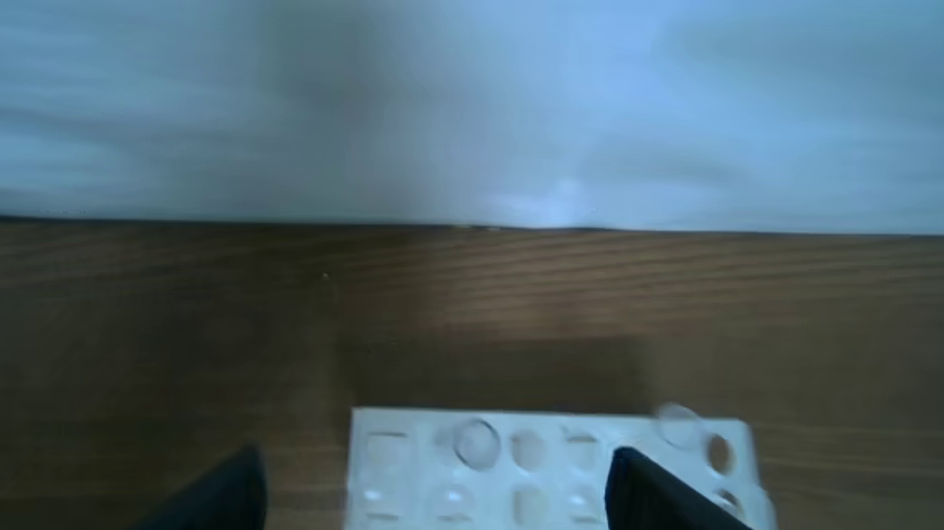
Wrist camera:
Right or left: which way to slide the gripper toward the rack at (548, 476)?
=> right
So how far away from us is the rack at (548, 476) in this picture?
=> 21.6 centimetres
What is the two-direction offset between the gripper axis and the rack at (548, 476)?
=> right: 4.2 centimetres; down: 9.2 centimetres
